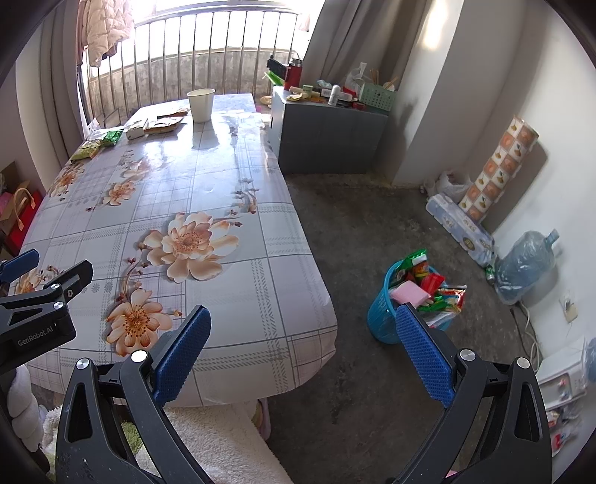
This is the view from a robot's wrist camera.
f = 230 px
Which has the larger depth value, the blue trash basket at (387, 317) or the roll pack at (460, 227)? the roll pack
pixel (233, 248) vs the grey cabinet at (328, 137), which is further away the grey cabinet at (328, 137)
Where along the depth axis is pixel (285, 344), counting from the camera? 21.9 cm
Depth reading at pixel (278, 225)? 31.1 cm
Can you tell me whether pixel (166, 138) or pixel (340, 155) is closer to the camera? pixel (166, 138)
Tell me the distance from the camera to pixel (355, 375). 62.9 cm
Between the blue trash basket at (387, 317) and the roll pack at (460, 227), how far is it? 84.8 cm
Pixel (267, 307) — depth? 23.6 cm
